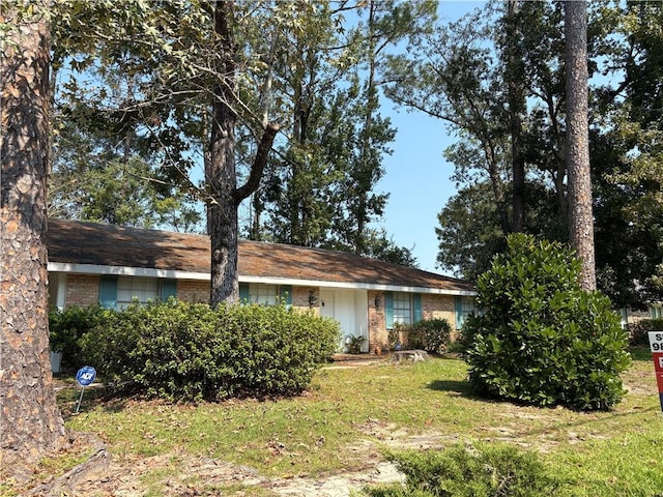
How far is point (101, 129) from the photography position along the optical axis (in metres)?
10.4

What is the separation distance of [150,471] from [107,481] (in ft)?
1.38

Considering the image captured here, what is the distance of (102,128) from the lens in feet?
33.7

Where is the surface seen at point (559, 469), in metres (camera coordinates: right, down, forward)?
(2.20, 2.13, 4.76)

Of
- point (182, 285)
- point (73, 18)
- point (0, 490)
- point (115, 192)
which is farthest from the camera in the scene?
point (115, 192)

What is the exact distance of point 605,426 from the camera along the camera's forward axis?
6.94 meters

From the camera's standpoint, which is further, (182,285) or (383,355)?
(383,355)

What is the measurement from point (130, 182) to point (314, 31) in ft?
66.2

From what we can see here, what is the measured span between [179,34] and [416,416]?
279 inches

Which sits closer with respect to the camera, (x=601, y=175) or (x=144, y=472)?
(x=144, y=472)

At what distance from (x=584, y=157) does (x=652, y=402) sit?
246 inches

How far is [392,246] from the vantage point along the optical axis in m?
30.8

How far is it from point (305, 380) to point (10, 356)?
5.10 m

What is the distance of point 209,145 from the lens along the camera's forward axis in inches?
433

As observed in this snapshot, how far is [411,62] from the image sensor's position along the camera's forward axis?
92.2 feet

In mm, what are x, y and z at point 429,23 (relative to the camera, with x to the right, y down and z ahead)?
(5239, -12059, 26500)

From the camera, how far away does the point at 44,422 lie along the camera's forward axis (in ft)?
15.7

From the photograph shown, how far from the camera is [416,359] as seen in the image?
1466 cm

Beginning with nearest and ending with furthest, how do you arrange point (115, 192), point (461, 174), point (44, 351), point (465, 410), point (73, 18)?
point (44, 351)
point (73, 18)
point (465, 410)
point (115, 192)
point (461, 174)

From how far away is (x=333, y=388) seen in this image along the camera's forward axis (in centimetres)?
985

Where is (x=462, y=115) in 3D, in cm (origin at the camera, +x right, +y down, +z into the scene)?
(634, -644, 2395)

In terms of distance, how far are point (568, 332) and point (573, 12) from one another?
30.2 ft

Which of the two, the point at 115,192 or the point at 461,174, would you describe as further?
the point at 461,174
